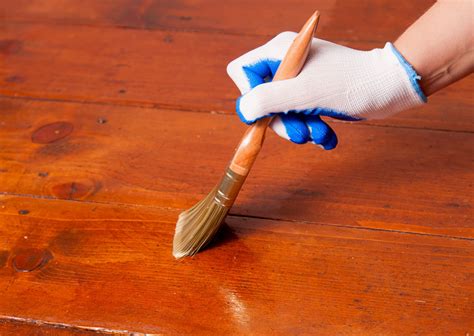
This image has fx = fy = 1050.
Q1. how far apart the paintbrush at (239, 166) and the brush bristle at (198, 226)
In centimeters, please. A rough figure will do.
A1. 8

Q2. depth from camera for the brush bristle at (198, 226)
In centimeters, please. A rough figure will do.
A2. 110

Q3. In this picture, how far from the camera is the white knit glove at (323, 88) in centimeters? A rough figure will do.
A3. 105

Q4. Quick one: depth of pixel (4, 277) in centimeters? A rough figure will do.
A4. 111

